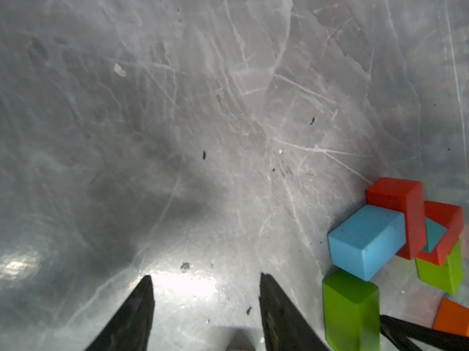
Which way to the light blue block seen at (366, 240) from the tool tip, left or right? Easy: right.
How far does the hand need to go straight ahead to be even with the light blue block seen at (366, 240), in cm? It's 5.2 cm.
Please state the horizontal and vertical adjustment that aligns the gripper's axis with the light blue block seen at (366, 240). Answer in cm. It's 11.5 cm right and 2.7 cm down.
